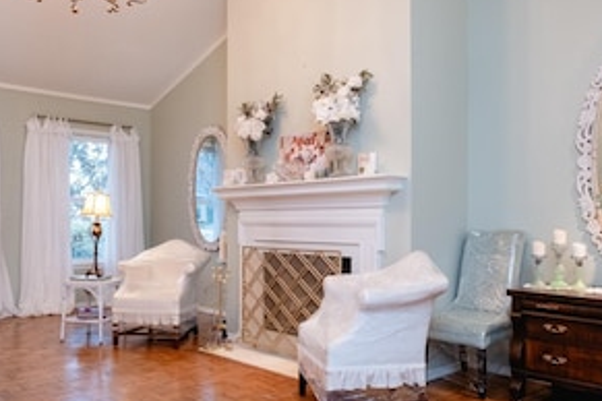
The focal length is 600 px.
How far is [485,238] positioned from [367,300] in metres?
1.49

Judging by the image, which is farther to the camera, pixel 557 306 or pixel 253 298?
pixel 253 298

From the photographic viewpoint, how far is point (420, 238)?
165 inches

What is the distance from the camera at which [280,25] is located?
516cm

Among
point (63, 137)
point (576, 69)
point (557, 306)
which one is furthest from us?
point (63, 137)

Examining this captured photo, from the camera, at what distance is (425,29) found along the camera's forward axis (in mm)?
4288

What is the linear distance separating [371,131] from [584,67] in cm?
151

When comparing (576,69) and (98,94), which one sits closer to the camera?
(576,69)

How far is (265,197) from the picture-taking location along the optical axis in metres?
5.05

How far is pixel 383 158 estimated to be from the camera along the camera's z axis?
4.33m

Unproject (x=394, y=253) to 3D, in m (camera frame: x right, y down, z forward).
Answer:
(0.65, 0.37, 4.22)

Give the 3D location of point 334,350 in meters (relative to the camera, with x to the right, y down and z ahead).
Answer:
(0.18, 0.83, 3.34)

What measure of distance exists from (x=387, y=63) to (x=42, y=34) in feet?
12.9

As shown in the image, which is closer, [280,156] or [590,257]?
[590,257]

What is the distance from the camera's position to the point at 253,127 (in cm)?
514

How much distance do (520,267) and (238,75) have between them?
297 cm

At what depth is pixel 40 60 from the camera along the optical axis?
22.0 feet

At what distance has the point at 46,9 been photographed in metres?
5.95

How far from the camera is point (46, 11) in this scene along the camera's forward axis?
19.6 feet

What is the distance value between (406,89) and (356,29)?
2.17 feet

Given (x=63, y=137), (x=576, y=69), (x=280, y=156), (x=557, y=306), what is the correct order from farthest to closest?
(x=63, y=137) → (x=280, y=156) → (x=576, y=69) → (x=557, y=306)

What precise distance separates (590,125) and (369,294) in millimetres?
2037

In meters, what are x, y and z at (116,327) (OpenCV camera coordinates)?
(-1.72, 1.19, 5.59)
